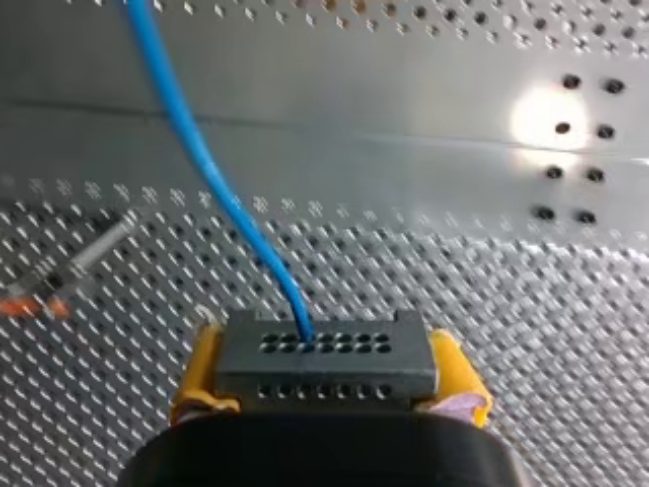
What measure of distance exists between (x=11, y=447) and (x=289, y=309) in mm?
260

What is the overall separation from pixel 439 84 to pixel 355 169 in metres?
0.080

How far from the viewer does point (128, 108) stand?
422mm

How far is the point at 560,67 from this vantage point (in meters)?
0.419

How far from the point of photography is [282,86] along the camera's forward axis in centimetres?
42.0

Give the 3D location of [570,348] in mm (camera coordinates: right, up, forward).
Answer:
(191, -81, 477)

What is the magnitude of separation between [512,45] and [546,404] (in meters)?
0.277

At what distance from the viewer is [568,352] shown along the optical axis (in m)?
0.478

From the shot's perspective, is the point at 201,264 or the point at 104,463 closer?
the point at 201,264

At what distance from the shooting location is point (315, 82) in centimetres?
41.9

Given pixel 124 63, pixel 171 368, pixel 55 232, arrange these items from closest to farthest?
pixel 124 63
pixel 55 232
pixel 171 368

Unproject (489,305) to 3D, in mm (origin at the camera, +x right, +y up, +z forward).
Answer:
(126, -47, 467)

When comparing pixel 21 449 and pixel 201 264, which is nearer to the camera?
pixel 201 264

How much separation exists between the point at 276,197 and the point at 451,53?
15.4 centimetres

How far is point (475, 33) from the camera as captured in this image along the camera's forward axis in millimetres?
412

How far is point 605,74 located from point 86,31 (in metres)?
0.349

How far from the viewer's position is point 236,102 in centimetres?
42.2

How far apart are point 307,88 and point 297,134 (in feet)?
0.105

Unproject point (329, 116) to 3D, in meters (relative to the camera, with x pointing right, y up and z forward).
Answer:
(0.003, 0.088, 0.426)

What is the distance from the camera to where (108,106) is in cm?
42.2

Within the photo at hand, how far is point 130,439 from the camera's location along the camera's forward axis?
0.493 meters

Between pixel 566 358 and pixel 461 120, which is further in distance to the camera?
pixel 566 358

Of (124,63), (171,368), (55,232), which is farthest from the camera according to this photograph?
(171,368)
